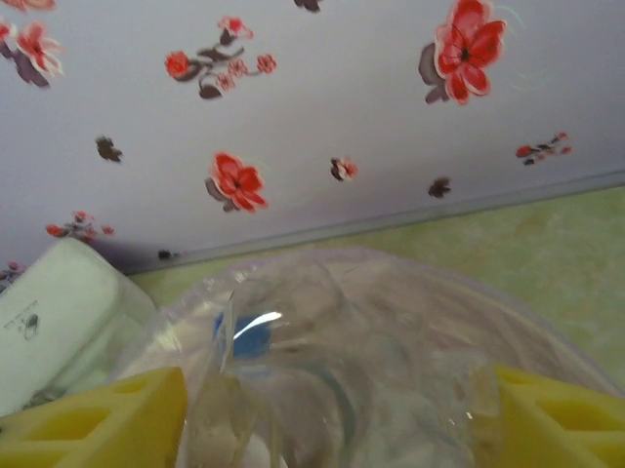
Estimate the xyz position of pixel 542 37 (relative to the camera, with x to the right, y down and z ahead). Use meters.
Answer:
(0.235, -0.204, 0.388)

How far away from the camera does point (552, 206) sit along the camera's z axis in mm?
508

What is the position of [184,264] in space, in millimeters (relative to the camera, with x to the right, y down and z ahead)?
(-227, 52, 657)

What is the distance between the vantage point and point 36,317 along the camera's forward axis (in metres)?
0.54

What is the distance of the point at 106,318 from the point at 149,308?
3.25 inches

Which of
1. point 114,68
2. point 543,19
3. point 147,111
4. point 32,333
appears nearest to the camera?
point 543,19

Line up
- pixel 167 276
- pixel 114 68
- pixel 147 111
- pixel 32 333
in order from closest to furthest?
pixel 114 68 < pixel 147 111 < pixel 32 333 < pixel 167 276

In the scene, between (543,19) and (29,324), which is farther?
(29,324)

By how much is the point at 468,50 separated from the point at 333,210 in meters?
0.28

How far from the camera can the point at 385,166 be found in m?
0.52

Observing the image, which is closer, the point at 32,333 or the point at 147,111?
the point at 147,111

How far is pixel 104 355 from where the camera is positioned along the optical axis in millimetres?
517

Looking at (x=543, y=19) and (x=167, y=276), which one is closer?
(x=543, y=19)

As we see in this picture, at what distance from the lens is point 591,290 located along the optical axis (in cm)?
43.1

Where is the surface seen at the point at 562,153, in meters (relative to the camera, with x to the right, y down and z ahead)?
(0.331, -0.109, 0.503)

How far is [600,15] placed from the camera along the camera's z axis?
37.2 centimetres

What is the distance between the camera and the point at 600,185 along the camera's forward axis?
515mm

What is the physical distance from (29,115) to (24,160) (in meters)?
0.09

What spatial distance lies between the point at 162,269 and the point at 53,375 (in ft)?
0.77

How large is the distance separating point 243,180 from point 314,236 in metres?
0.14

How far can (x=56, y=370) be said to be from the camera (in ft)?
1.56

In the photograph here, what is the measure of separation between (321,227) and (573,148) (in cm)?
36.7

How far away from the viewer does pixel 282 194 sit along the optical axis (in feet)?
1.86
